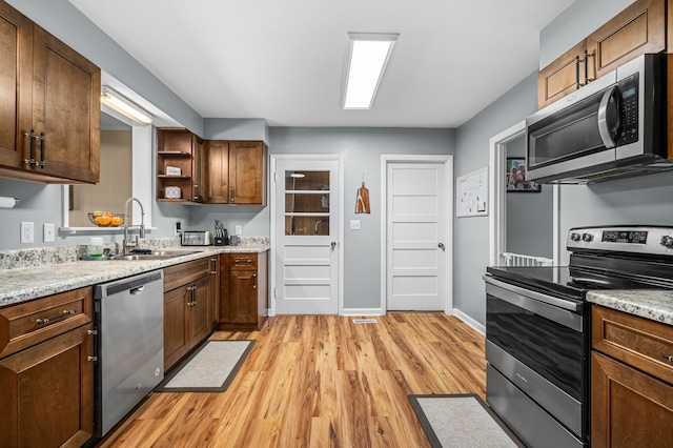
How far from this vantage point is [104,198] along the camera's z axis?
3.51 m

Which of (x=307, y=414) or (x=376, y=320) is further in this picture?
(x=376, y=320)

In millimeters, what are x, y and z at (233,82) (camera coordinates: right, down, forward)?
(-924, -1274, 3094)

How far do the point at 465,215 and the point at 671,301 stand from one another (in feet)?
9.71

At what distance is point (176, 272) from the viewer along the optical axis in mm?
2662

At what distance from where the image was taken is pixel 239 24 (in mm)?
2191

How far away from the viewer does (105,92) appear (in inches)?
101

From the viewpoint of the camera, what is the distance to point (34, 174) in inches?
68.3

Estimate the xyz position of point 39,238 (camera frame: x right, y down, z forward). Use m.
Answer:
(-1.83, 0.09, 2.12)

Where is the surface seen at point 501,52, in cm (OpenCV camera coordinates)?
(122, -127, 254)

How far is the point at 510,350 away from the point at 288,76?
262 cm

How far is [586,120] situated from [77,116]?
269cm

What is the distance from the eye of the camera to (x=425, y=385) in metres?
2.49

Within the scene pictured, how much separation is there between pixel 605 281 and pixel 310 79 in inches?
100

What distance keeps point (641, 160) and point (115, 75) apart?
10.2 ft

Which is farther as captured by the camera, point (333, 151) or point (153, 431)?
point (333, 151)

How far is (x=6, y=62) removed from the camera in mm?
1523

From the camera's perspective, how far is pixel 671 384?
3.43 ft

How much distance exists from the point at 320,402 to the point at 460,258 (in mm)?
2730

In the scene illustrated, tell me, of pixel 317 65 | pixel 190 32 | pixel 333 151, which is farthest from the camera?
pixel 333 151

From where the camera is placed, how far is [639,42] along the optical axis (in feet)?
4.91

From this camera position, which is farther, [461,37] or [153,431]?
[461,37]

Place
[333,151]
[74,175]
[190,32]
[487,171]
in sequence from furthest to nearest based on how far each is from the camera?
1. [333,151]
2. [487,171]
3. [190,32]
4. [74,175]
